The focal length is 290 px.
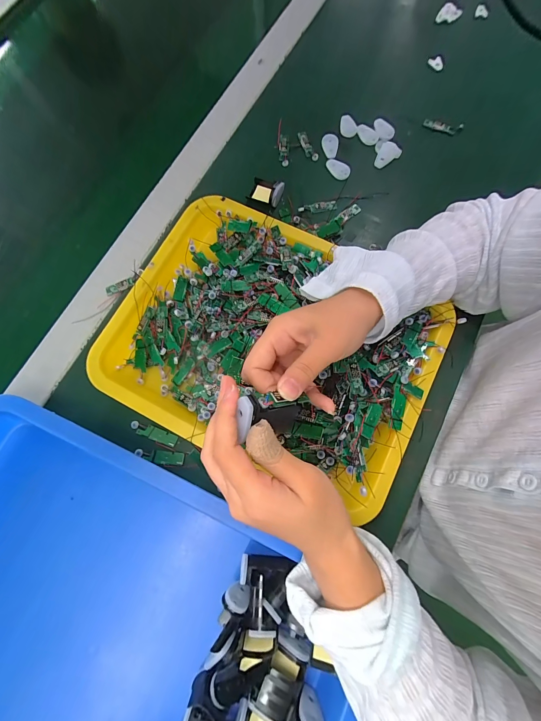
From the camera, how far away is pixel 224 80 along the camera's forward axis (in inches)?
41.09

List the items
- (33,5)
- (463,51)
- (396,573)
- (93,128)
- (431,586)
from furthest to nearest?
1. (93,128)
2. (33,5)
3. (463,51)
4. (431,586)
5. (396,573)

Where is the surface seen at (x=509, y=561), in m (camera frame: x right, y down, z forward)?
(0.172, 0.144, 0.210)

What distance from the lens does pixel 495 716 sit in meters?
0.189

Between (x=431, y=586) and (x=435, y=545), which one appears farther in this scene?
(x=431, y=586)

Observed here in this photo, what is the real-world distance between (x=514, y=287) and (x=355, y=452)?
0.206 metres

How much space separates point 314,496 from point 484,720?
0.182 meters

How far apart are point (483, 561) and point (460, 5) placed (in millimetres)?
750

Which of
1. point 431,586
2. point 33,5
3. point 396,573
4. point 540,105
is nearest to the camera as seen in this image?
point 396,573

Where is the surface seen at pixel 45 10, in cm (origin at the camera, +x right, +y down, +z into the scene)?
(-66.9, -104.0, 86.8)

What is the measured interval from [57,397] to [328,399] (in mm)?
314

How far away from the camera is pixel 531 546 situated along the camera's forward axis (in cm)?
19.8

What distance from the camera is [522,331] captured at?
0.874ft

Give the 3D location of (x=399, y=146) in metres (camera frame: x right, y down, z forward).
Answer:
(0.176, -0.292, 0.398)

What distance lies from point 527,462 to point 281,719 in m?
0.282

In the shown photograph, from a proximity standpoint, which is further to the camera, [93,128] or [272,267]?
[93,128]

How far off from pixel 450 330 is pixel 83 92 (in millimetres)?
1529

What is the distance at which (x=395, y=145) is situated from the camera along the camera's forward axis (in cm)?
39.6

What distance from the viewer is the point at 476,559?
0.756ft

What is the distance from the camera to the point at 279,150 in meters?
0.406

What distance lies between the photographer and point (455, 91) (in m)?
0.473

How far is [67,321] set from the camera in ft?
1.145

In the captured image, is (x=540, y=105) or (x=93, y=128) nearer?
(x=540, y=105)
